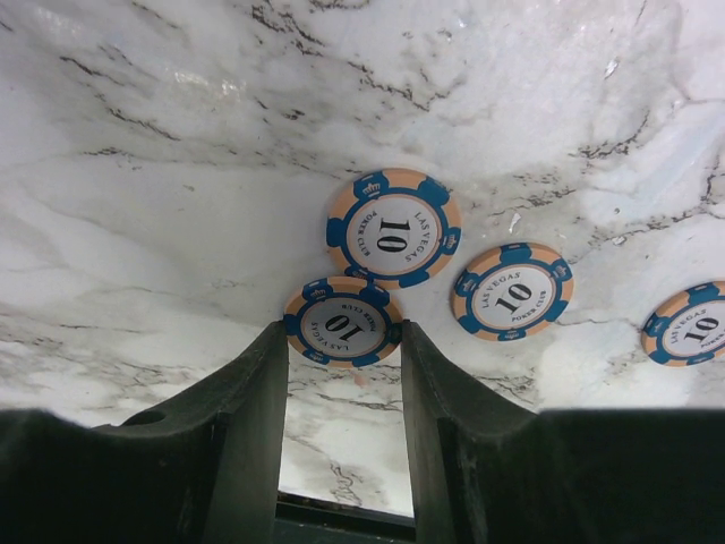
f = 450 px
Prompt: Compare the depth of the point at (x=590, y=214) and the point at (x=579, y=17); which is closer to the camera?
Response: The point at (x=579, y=17)

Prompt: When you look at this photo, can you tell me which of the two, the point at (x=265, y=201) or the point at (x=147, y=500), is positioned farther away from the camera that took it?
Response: The point at (x=265, y=201)

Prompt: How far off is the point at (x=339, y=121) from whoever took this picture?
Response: ~0.115 metres

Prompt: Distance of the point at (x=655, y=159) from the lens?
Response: ~0.125 metres

